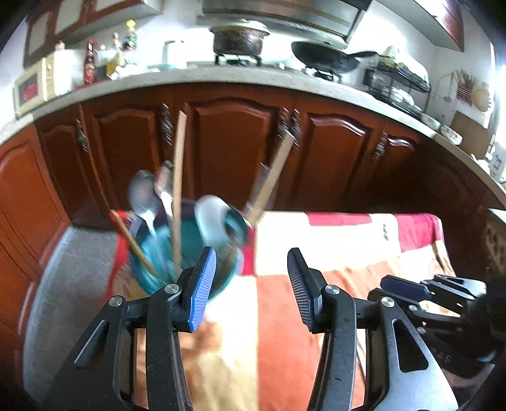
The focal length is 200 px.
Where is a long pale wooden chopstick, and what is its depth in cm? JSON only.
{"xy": [283, 150], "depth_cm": 15.7}
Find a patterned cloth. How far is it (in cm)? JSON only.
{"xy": [252, 356], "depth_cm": 20.5}
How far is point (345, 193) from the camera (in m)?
0.831
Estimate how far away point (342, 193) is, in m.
0.830
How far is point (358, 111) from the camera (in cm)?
57.6
